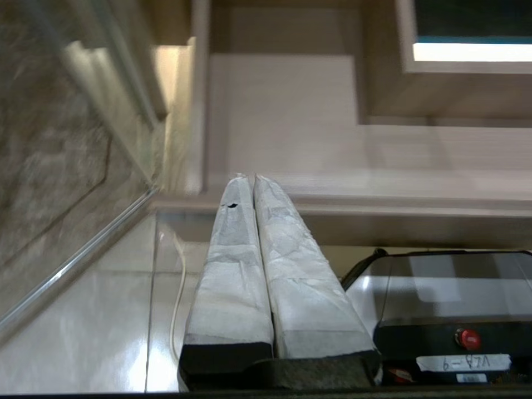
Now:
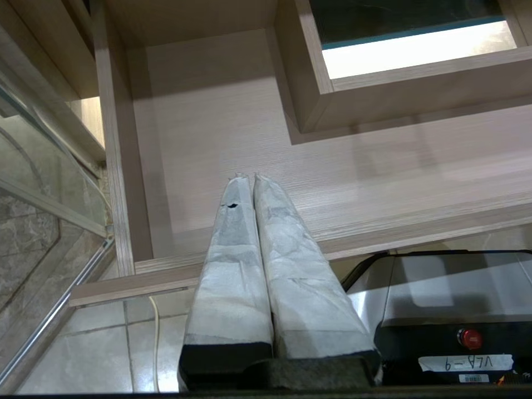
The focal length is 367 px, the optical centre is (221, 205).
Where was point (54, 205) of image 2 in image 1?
[122, 134]
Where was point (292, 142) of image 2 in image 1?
[359, 122]
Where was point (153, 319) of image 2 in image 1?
[180, 273]
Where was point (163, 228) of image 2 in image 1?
[220, 178]
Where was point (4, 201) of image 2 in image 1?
[60, 134]
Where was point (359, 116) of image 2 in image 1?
[431, 107]
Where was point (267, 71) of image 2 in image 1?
[346, 50]
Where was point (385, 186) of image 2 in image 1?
[442, 181]
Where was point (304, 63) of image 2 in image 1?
[392, 42]
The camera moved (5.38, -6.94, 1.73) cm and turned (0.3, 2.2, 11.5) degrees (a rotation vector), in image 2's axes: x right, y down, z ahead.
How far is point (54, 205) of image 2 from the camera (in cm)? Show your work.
Same point in image 1: (122, 134)
Lens distortion: small
Without the rotation = (122, 134) rotated by (-0.3, -2.2, -11.5) degrees = (95, 158)
Disparity in y = 158 - 205 = -47 px
Pixels from centre = 158 - 205 = -47 px
Depth = (focal length * move down - pixels from centre * move ahead) / disparity = (367 * (-6.94) - (-47) * 1.73) / (-47) = (-2546.98 - (-81.31)) / (-47) = -2465.67 / (-47) = 52.5 cm
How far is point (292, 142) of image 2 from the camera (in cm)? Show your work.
Same point in image 1: (359, 122)
Lens distortion: small
Without the rotation = (359, 122) rotated by (-0.3, -2.2, -11.5) degrees = (324, 101)
Disparity in y = 101 - 142 = -41 px
Pixels from centre = 101 - 205 = -104 px
Depth = (focal length * move down - pixels from centre * move ahead) / disparity = (367 * (-6.94) - (-104) * 1.73) / (-41) = (-2546.98 - (-179.92)) / (-41) = -2367.06 / (-41) = 57.7 cm
